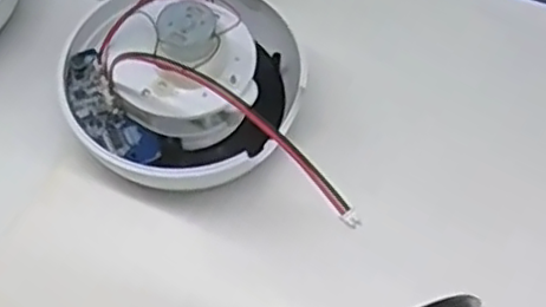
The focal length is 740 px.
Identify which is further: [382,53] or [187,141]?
[382,53]

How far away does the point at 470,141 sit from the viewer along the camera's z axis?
41.5cm

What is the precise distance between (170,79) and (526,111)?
208mm

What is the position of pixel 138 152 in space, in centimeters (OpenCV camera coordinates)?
(-5.8, 0.0, 32.0)

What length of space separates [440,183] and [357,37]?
0.093m

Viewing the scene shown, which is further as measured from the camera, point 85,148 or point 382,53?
point 382,53

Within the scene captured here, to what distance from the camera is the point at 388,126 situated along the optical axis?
1.374ft

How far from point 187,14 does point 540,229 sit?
22.5 centimetres

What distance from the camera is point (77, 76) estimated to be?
33.4 cm

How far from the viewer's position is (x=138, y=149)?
321 mm

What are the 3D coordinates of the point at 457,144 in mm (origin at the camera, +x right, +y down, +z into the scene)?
(103, -5, 416)

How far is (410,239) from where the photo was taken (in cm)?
41.2

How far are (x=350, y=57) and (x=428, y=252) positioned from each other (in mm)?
116

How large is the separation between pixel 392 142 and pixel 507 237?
0.080m

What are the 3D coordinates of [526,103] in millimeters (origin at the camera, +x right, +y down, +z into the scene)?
(139, -28, 412)

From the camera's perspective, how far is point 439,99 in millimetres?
418

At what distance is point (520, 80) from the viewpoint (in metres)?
0.412

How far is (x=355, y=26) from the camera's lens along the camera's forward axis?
1.362 feet

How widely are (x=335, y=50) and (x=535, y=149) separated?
0.402ft

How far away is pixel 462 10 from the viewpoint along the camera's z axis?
415mm

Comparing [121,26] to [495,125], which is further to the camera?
[495,125]
